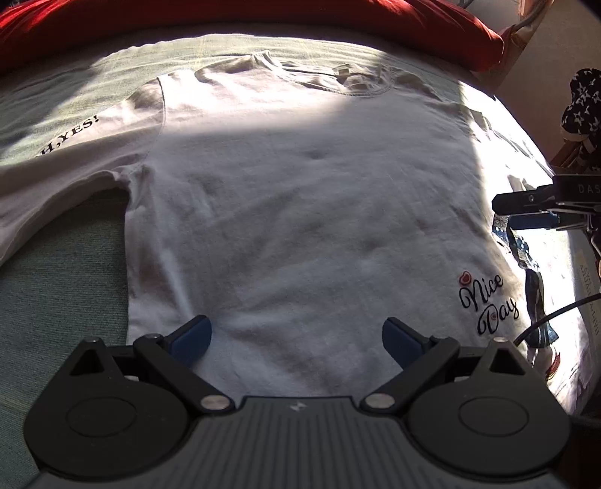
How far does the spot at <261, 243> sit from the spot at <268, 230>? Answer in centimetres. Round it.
~1 centimetre
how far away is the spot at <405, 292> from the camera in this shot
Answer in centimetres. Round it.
~17 centimetres
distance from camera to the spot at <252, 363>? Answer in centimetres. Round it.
~14 centimetres
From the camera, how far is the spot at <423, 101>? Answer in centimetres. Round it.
~32 centimetres
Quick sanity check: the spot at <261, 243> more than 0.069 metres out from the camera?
yes
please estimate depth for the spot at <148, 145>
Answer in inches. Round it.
~7 inches
